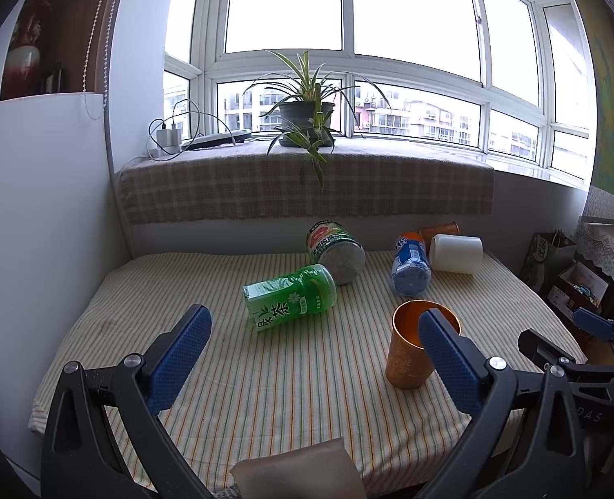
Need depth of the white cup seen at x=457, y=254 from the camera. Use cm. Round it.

41 cm

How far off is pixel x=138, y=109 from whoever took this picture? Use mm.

502 mm

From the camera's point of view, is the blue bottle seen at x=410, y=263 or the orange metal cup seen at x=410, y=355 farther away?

The blue bottle

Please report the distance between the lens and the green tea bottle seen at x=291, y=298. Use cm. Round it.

32 cm

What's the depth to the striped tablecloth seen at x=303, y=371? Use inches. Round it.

11 in

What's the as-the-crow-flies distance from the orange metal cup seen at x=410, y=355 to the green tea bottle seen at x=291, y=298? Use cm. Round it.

16 cm

